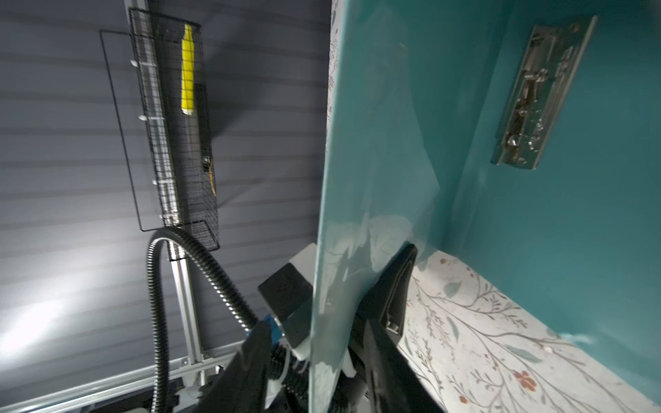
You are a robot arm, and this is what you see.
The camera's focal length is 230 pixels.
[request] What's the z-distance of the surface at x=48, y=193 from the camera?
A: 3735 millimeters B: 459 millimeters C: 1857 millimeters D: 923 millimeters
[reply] B
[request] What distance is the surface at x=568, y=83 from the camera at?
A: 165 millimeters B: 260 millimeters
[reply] A
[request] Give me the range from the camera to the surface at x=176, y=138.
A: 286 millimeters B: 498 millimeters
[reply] B
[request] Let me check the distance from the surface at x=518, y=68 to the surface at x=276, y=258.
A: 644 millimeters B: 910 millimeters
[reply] A
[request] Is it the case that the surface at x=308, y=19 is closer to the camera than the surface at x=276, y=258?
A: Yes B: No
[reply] A
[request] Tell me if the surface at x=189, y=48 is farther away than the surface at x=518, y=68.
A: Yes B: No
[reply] A
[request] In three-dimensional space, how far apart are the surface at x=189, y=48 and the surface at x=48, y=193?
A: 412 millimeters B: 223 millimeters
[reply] A
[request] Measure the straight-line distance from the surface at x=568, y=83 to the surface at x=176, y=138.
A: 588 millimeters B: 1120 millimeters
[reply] A
